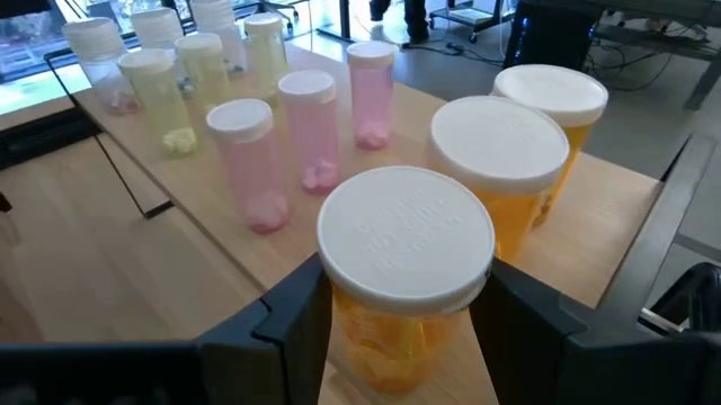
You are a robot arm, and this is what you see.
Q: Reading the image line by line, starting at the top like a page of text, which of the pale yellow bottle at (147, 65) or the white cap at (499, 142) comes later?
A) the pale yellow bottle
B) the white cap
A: B) the white cap
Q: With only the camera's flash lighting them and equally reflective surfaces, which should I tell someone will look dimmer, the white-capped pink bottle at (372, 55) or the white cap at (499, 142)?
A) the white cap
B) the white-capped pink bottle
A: B) the white-capped pink bottle
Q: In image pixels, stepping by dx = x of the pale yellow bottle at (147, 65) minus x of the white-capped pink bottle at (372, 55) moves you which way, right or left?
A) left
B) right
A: A) left
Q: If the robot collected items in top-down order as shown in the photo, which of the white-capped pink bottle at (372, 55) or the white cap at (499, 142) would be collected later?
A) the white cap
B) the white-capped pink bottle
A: A) the white cap
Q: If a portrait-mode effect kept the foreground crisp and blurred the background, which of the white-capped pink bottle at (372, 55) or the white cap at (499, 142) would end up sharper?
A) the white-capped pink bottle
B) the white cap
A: B) the white cap
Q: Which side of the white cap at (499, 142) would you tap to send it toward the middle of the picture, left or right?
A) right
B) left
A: A) right
